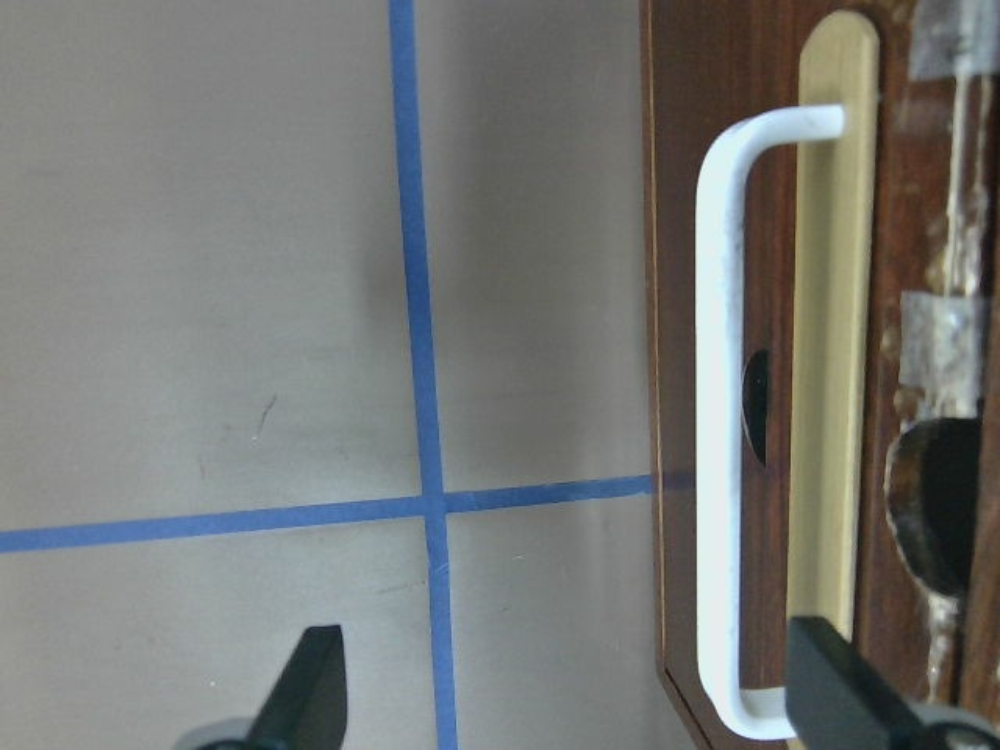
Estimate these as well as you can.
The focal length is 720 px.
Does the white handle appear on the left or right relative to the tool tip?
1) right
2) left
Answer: 1) right
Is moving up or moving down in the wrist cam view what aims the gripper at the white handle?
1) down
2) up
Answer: 1) down
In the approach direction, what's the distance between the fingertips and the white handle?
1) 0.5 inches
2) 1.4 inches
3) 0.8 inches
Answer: 2) 1.4 inches
